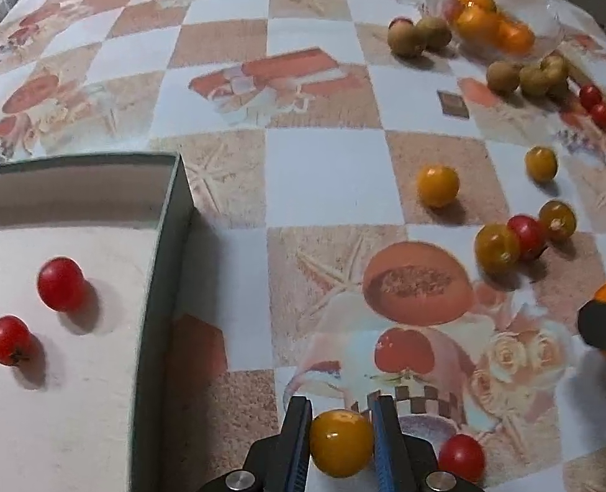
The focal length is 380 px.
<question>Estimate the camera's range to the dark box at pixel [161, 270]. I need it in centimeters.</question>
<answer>13.4 centimeters.</answer>
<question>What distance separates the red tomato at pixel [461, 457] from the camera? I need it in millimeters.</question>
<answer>119 millimeters.</answer>
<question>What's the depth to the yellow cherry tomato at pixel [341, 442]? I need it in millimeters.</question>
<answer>99 millimeters.</answer>
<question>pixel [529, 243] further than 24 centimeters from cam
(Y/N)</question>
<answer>N.</answer>
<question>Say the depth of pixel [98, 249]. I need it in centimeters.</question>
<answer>16.4 centimeters.</answer>
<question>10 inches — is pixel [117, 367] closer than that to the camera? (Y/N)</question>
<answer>Y.</answer>
